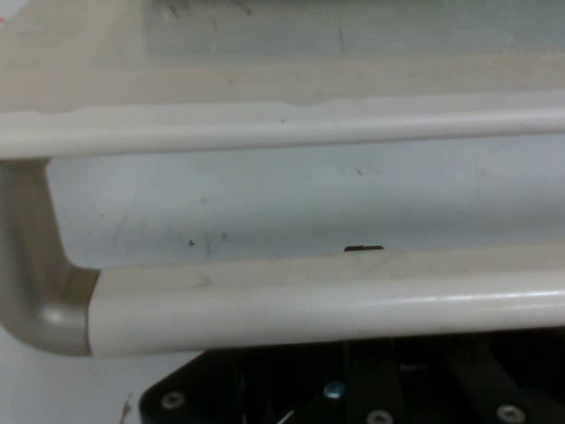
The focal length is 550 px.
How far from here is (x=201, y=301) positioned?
5.00 inches

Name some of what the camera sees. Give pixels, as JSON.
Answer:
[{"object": "bar", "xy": [336, 309]}]

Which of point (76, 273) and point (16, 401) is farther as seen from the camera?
point (16, 401)

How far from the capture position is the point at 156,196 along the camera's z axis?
10.28 inches

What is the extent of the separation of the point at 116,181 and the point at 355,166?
0.381 ft

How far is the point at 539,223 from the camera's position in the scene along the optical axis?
25.9 cm

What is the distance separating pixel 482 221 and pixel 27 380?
209mm

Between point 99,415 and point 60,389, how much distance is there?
0.064 feet

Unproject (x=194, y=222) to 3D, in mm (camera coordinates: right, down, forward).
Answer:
(-41, 5, 256)

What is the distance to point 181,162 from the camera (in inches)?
10.64

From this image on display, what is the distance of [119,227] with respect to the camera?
0.254 metres

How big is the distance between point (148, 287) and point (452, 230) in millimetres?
170

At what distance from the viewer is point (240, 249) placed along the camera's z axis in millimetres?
250

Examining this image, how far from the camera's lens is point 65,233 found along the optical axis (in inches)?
9.91

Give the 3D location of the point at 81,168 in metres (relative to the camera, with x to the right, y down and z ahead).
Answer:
(-0.097, -0.021, 0.268)

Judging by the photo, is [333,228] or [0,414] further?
[333,228]

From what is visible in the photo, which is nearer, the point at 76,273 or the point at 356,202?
the point at 76,273

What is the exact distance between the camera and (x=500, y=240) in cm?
25.5
